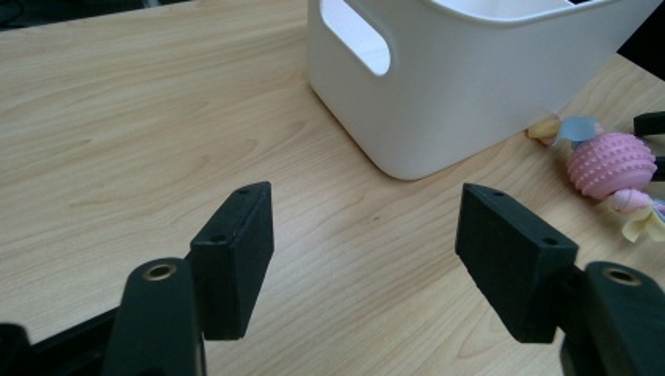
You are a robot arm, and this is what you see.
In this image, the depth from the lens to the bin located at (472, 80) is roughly 0.195 meters.
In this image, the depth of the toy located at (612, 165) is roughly 0.268 meters.
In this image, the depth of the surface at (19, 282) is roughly 0.206 meters.
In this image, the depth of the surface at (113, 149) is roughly 0.270 meters.
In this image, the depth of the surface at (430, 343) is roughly 0.217 meters.
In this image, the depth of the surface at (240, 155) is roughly 0.283 meters.
